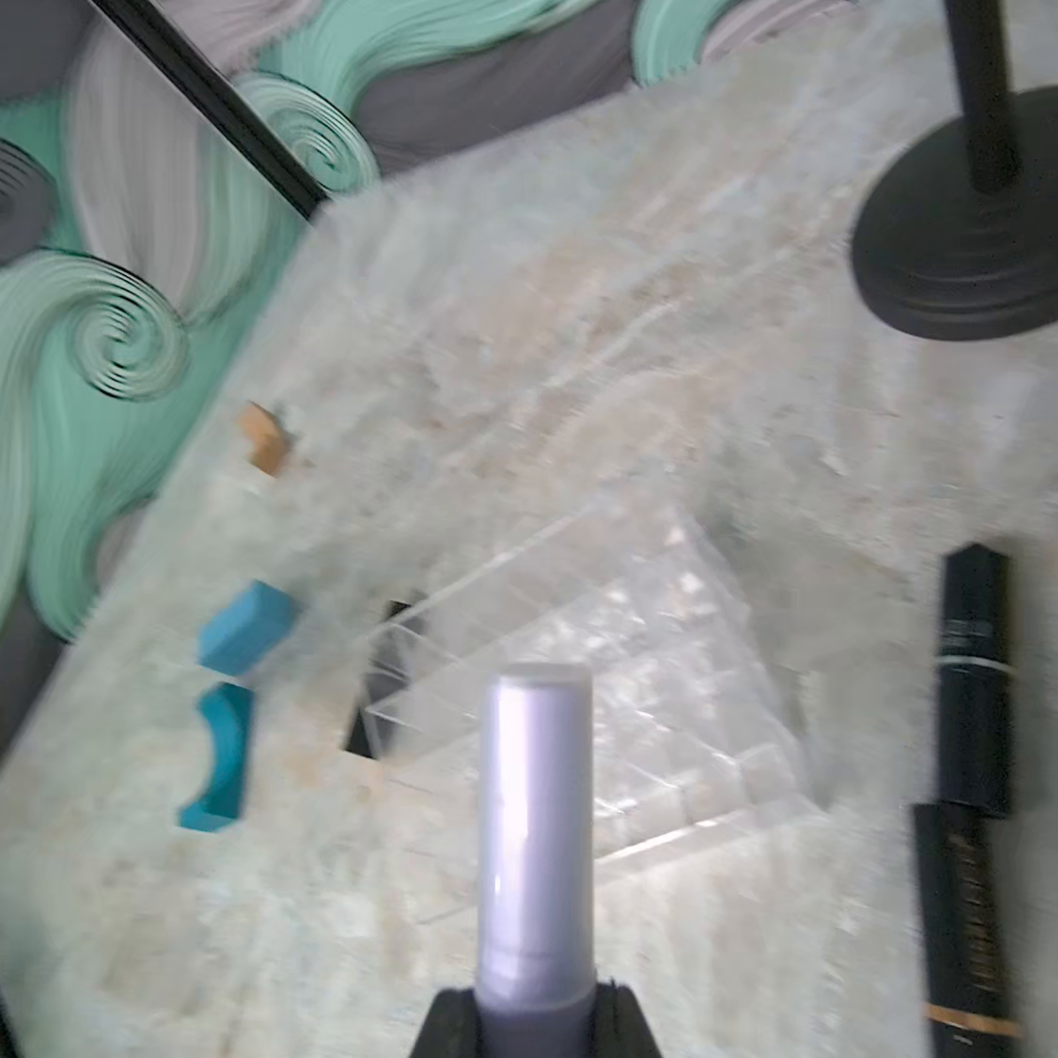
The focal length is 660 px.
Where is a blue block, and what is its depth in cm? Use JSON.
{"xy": [251, 625], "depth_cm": 38.5}
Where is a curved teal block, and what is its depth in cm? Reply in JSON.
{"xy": [225, 706], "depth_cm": 38.1}
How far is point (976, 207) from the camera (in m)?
0.238
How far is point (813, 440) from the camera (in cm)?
24.6
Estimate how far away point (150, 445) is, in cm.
67.4
